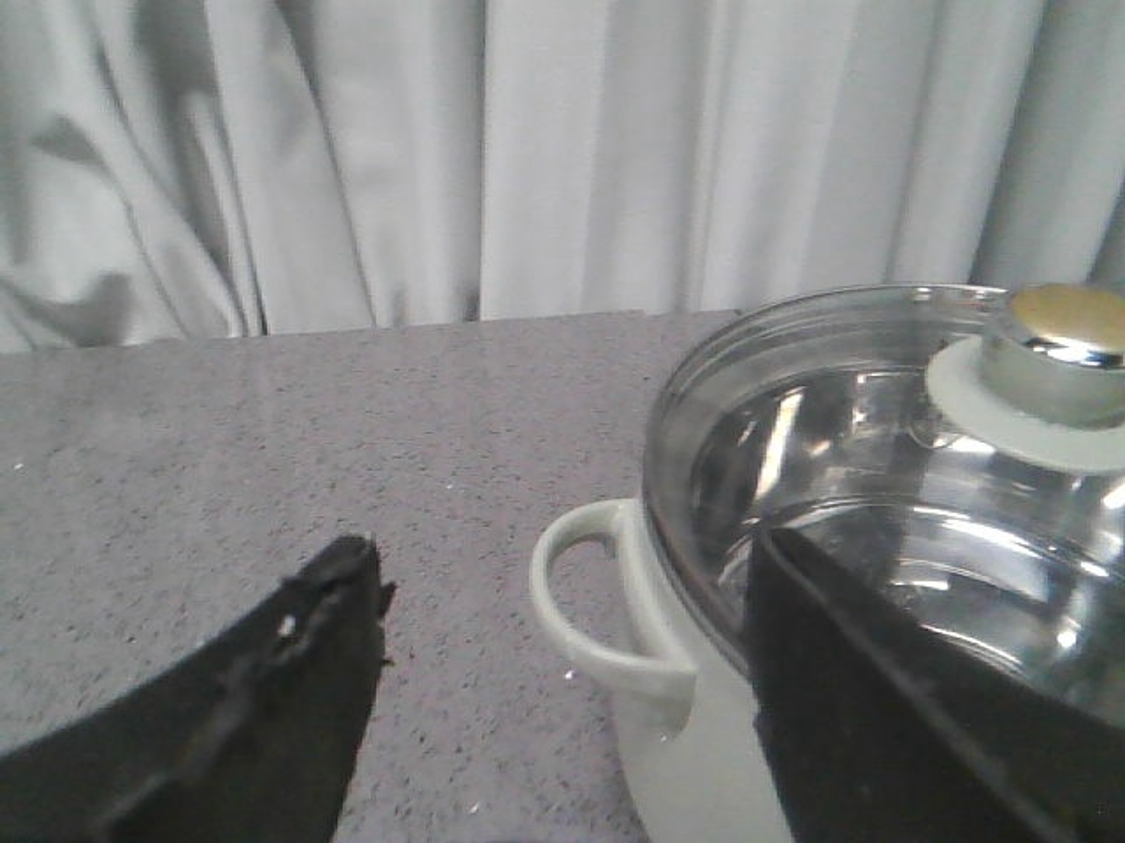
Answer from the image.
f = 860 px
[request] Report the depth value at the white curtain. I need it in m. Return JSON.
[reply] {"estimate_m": 0.585}
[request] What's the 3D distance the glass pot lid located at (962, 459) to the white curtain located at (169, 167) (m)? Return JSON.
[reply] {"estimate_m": 0.515}
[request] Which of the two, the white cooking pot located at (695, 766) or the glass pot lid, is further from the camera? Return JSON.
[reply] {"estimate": "glass pot lid"}
